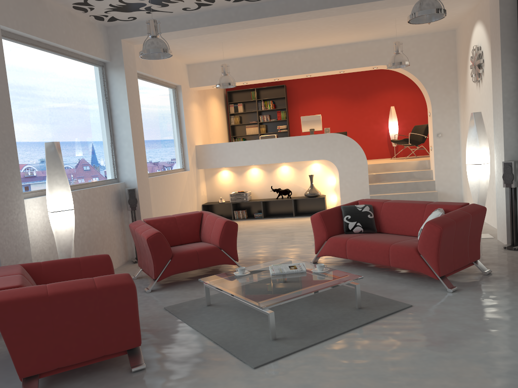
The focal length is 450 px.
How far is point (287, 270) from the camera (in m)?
4.457
